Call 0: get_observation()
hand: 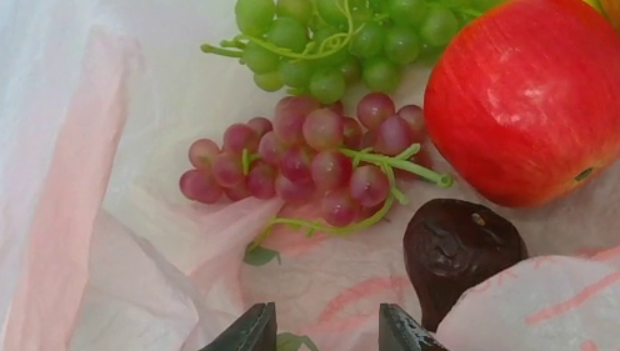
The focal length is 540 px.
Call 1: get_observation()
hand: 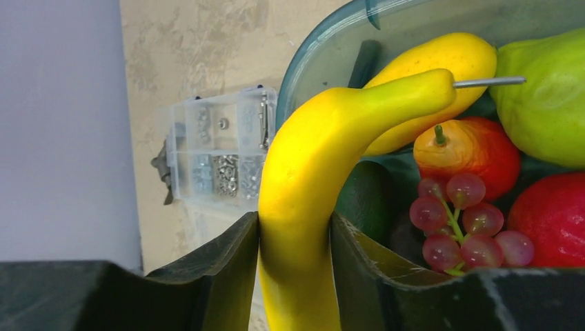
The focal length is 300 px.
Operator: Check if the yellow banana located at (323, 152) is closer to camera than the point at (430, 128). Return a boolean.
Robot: True
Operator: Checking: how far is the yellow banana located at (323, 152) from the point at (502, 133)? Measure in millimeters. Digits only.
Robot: 122
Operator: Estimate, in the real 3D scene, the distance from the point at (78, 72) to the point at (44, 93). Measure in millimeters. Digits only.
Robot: 72
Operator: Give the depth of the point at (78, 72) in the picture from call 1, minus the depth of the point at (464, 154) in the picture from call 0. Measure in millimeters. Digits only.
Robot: 370
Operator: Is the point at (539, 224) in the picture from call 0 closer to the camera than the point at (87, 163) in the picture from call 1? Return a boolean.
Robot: True
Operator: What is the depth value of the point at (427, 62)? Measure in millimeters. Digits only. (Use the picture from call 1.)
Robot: 176
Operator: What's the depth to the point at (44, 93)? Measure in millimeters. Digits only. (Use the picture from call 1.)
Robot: 538
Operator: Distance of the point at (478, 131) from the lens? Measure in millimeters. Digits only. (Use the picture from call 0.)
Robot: 196
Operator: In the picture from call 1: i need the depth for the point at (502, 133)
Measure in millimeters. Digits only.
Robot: 171
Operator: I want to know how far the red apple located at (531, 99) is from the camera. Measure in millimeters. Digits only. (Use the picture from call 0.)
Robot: 185
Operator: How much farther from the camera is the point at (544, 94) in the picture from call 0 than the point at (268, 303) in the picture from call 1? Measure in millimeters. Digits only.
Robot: 42
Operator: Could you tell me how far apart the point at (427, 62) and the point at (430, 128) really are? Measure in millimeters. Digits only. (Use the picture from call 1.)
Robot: 40
